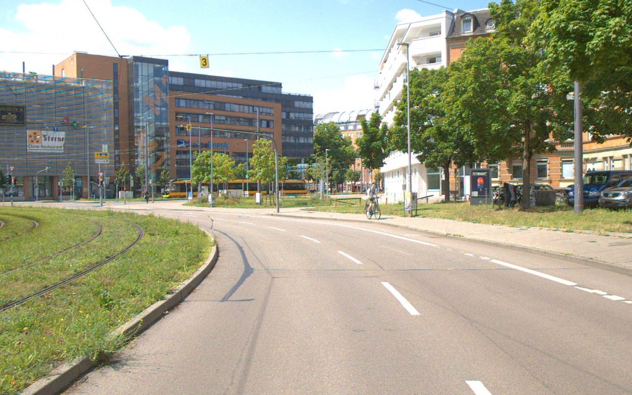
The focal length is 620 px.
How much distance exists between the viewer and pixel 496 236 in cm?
2075

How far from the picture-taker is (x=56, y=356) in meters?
5.43

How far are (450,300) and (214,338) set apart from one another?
13.0ft

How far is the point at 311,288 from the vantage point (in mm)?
10584

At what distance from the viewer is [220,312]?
8.37 meters

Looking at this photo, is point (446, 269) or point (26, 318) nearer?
point (26, 318)

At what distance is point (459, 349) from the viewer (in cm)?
629

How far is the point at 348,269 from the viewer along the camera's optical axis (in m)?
13.3

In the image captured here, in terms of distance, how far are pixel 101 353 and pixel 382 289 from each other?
5712 mm

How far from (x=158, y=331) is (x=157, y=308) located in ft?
3.36

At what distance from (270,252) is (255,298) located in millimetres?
7465

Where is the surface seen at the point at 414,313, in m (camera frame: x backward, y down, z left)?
(-8.28, 1.47, -1.32)

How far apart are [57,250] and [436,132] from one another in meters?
30.9

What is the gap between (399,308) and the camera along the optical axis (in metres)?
8.62

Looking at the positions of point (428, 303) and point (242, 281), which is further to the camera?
point (242, 281)

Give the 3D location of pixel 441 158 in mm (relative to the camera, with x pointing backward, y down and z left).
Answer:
(-48226, -2918, -9766)

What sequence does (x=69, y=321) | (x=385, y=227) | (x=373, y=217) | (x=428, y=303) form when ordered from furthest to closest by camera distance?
(x=373, y=217) > (x=385, y=227) > (x=428, y=303) > (x=69, y=321)

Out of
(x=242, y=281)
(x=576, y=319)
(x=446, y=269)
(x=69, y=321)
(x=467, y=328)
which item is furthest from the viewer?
(x=446, y=269)

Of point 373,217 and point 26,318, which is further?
point 373,217

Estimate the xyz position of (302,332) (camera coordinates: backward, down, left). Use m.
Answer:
(-7.13, 1.47, 0.16)

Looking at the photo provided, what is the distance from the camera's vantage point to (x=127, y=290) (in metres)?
8.97

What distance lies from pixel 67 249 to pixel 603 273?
13.0 meters

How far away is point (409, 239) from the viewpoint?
21934 millimetres
